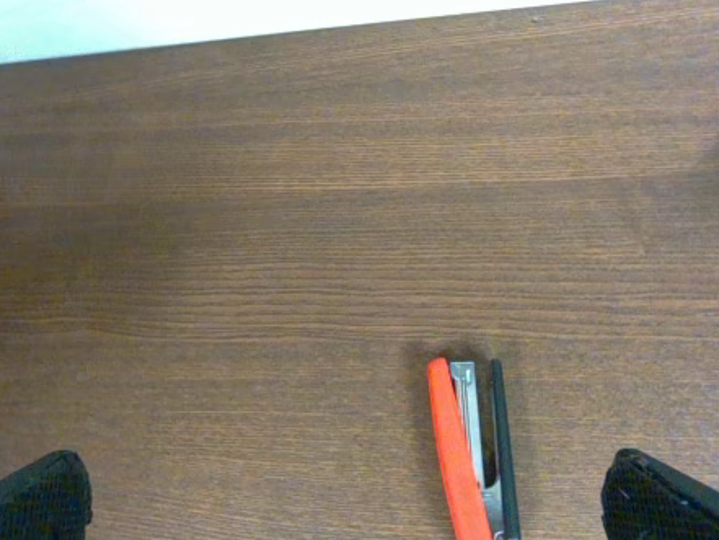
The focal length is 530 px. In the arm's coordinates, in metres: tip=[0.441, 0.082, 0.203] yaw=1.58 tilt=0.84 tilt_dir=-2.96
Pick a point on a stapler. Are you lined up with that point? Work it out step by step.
Stapler: pixel (483, 500)
Going straight down, the gripper lands at: (420, 489)
Gap right in the image: about 0.033 m
Gap up in the image: about -0.005 m
Image right, in the arm's axes = (cos(yaw), sin(yaw)) = (cos(1.58), sin(1.58)) = (-0.009, 1.000)
Image up, in the arm's axes = (-sin(yaw), cos(yaw)) = (-1.000, -0.009)
Move = gap right * image right + gap up * image up = 0.033 * (-0.009, 1.000) + (-0.005) * (-1.000, -0.009) = (0.005, 0.033) m
New position = tip + move = (0.441, 0.082) + (0.005, 0.033) = (0.446, 0.115) m
Length of the move = sqrt(0.005^2 + 0.033^2) = 0.033 m
Lined up (within 0.02 m)? 0.033 >= 0.02, so no
